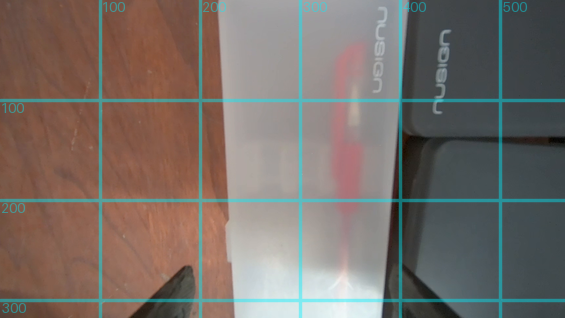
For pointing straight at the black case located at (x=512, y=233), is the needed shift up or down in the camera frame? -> up
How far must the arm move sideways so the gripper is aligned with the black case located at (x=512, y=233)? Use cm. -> right: 9.1
